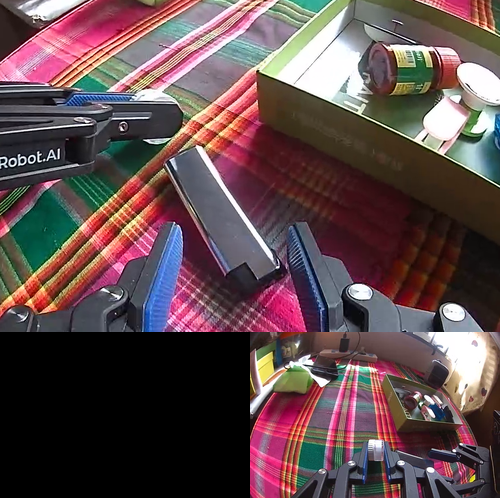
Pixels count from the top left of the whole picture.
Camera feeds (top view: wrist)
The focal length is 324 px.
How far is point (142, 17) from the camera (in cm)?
28.5
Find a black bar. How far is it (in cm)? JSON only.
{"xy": [220, 218], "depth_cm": 13.3}
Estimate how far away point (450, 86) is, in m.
0.168
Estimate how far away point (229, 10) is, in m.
0.271
